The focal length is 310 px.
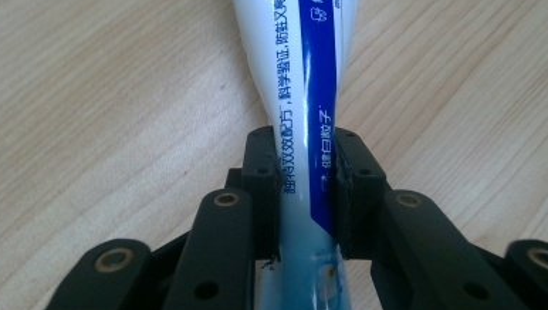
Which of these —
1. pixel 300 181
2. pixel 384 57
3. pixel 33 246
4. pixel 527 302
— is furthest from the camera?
pixel 384 57

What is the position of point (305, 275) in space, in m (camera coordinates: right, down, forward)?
(0.009, 0.033, 0.084)

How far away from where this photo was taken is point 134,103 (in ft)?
0.429

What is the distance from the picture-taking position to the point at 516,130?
0.147 m

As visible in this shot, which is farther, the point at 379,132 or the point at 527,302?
the point at 379,132

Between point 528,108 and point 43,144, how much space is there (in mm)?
221

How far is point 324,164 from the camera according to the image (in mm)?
88

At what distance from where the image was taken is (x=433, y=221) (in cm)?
6.7

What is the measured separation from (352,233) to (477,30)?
0.135m

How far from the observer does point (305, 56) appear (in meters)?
0.086

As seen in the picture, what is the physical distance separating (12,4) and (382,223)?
16.5 cm

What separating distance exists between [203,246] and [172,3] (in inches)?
4.62

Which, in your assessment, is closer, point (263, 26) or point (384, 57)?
point (263, 26)

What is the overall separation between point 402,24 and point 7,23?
0.563 ft

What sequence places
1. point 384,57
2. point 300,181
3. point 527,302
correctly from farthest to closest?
point 384,57 > point 300,181 > point 527,302

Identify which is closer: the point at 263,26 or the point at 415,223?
the point at 415,223

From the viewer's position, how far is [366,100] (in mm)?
141

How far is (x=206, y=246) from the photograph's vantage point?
0.198 ft

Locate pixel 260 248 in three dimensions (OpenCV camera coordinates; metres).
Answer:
(-0.004, 0.025, 0.083)

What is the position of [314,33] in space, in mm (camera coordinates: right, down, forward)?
(11, -34, 85)

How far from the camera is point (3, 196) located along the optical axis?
4.79 inches

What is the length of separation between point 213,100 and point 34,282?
0.099 meters

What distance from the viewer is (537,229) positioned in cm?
14.2
